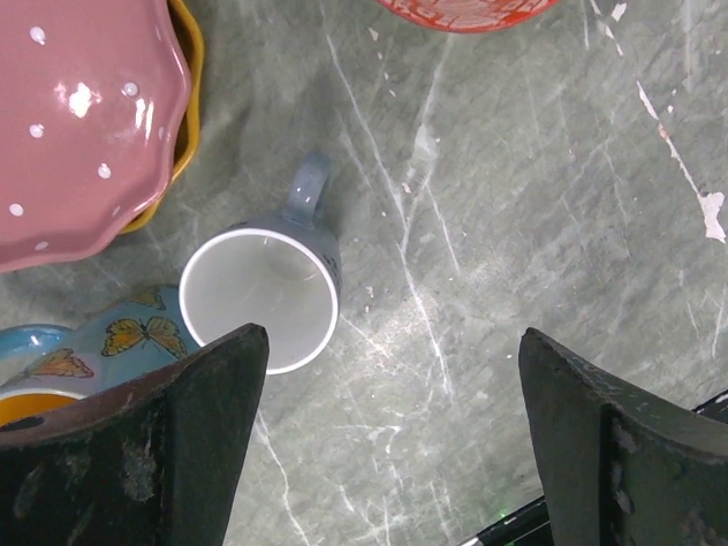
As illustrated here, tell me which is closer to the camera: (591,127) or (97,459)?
(97,459)

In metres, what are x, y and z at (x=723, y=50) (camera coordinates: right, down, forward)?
(0.194, -0.121, 0.249)

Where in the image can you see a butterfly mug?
(62,366)

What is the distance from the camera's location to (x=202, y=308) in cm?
23.1

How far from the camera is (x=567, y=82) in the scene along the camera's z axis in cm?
26.1

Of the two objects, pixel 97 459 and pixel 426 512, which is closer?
pixel 97 459

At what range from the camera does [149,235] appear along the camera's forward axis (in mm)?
308

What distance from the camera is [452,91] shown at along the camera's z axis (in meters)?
0.27

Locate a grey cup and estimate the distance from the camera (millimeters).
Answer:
(260, 297), 283 millimeters

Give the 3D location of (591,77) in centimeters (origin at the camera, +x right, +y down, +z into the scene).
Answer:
(12.4, -10.6, 26.0)

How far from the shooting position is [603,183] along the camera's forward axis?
0.913ft

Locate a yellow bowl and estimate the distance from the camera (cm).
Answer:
(187,67), 23.7 cm

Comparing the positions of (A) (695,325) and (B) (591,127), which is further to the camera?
(A) (695,325)

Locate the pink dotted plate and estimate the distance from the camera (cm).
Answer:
(39, 124), 26.0 cm

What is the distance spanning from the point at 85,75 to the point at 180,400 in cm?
21.8

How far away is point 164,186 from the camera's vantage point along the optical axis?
25.2 cm

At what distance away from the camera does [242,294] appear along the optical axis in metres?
0.27

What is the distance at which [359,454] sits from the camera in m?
0.36

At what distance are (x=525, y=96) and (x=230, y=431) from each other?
0.756 ft

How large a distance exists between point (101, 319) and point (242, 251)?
0.08 metres

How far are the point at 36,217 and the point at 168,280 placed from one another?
0.245ft
